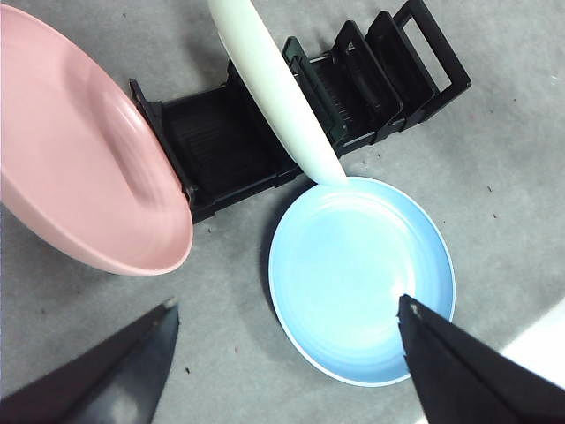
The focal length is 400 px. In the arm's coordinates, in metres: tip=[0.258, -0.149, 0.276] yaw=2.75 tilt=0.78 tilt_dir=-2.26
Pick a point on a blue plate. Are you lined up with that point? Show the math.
Blue plate: pixel (356, 246)
Spot straight below the gripper: (211, 351)
Gap right in the image ≈ 0.144 m
Gap up in the image ≈ 0.105 m
Image right, in the arm's axes = (cos(yaw), sin(yaw)) = (cos(2.75), sin(2.75)) = (-0.924, 0.382)
Image up, in the arm's axes = (-sin(yaw), cos(yaw)) = (-0.382, -0.924)
Move = gap right · image right + gap up · image up = 0.144 · (-0.924, 0.382) + 0.105 · (-0.382, -0.924) = (-0.173, -0.042) m
New position = tip + move = (0.258, -0.149) + (-0.173, -0.042) = (0.085, -0.191) m
Distance to move = √((-0.173)² + (-0.042)²) = 0.178 m
Lined up (within 0.02 m)? 0.178 ≥ 0.02, so no
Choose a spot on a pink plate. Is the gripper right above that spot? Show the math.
Pink plate: pixel (89, 178)
Spot straight below the gripper: (211, 351)
Gap right in the image ≈ -0.104 m
Gap up in the image ≈ 0.116 m
Image right, in the arm's axes = (cos(yaw), sin(yaw)) = (cos(2.75), sin(2.75)) = (-0.924, 0.382)
Image up, in the arm's axes = (-sin(yaw), cos(yaw)) = (-0.382, -0.924)
Move = gap right · image right + gap up · image up = -0.104 · (-0.924, 0.382) + 0.116 · (-0.382, -0.924) = (0.052, -0.147) m
New position = tip + move = (0.258, -0.149) + (0.052, -0.147) = (0.310, -0.296) m
Distance to move = √(0.052² + (-0.147)²) = 0.156 m
Lined up (within 0.02 m)? 0.156 ≥ 0.02, so no
